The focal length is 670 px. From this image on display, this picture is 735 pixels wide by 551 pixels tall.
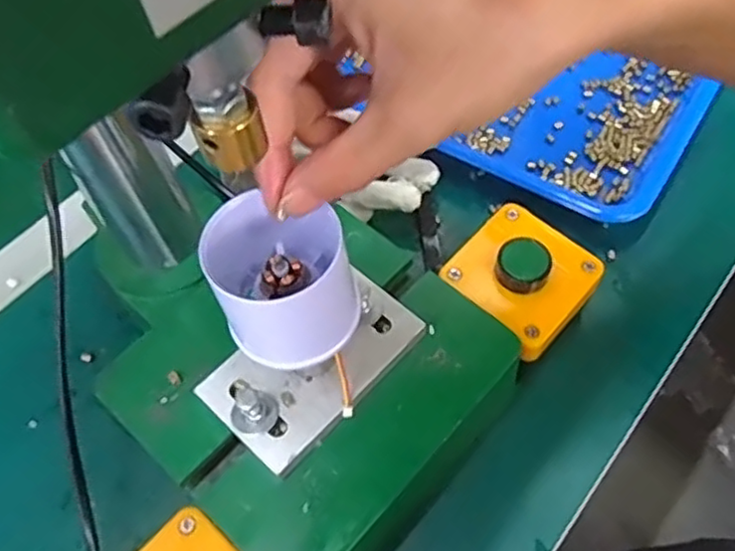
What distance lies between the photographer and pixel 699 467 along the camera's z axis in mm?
995

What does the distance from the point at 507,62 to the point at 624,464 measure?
0.97 m

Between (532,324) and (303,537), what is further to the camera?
(532,324)

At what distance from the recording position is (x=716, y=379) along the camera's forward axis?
106.3cm

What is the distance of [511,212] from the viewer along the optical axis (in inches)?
14.83

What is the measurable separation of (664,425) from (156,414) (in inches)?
36.22

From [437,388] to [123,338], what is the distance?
0.685 ft

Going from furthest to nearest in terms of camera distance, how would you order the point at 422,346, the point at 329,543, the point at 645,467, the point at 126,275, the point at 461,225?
the point at 645,467 > the point at 461,225 > the point at 126,275 > the point at 422,346 > the point at 329,543

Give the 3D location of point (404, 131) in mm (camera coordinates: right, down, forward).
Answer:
(11, -44, 205)

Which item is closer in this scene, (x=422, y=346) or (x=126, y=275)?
(x=422, y=346)

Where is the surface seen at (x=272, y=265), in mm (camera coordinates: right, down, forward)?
(-37, -4, 259)

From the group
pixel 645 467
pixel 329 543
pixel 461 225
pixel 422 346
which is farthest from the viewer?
pixel 645 467

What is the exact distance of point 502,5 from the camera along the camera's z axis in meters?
0.19

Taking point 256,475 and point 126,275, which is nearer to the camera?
point 256,475

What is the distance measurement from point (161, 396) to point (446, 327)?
144 millimetres

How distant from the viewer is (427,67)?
7.77 inches

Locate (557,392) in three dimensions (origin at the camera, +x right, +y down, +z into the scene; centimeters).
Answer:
(10.7, 6.6, 37.2)

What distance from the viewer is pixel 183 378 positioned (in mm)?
334

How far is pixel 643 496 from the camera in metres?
1.01

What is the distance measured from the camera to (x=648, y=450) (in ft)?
3.34

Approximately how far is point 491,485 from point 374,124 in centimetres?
22.0

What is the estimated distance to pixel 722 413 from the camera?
1.04 metres

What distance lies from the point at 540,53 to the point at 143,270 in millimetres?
253
